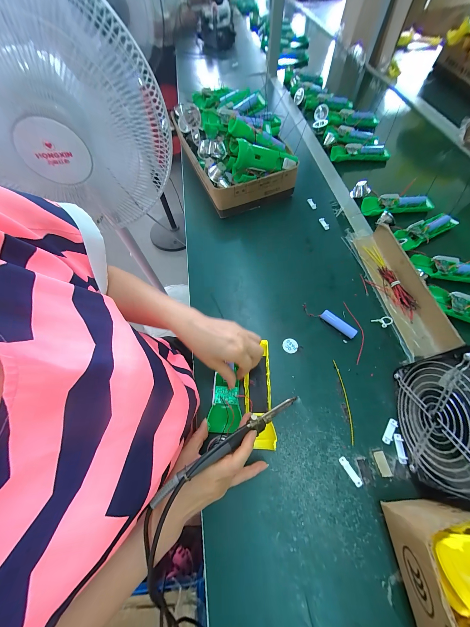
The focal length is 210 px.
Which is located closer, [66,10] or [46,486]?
[46,486]

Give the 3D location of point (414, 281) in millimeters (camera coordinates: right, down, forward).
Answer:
(343, -60, 403)

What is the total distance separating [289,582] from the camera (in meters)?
0.256

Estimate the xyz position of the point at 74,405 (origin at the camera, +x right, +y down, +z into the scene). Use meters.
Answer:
(-0.127, 0.073, 0.166)

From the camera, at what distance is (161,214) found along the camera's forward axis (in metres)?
1.469

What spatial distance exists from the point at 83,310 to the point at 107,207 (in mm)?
517

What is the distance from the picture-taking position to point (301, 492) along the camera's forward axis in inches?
11.56

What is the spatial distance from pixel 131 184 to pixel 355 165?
0.682 metres

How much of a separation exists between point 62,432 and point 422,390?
0.403 m

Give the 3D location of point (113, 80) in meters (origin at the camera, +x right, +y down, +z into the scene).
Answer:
(-0.230, -0.441, 0.400)

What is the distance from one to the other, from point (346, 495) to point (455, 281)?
0.464m

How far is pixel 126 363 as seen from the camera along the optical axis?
0.204 metres

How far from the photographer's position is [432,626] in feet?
0.669

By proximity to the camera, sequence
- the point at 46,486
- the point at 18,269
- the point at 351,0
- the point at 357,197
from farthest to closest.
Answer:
the point at 351,0
the point at 357,197
the point at 18,269
the point at 46,486

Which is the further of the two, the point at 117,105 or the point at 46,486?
the point at 117,105

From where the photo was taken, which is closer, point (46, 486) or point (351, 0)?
point (46, 486)

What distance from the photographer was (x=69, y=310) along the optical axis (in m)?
0.187

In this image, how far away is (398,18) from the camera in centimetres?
88.2

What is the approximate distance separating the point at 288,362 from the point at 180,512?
9.82 inches

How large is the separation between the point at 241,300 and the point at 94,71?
0.501m

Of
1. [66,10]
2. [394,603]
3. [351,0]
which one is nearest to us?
[394,603]

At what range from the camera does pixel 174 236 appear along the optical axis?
1.575 m

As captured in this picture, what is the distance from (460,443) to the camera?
226mm
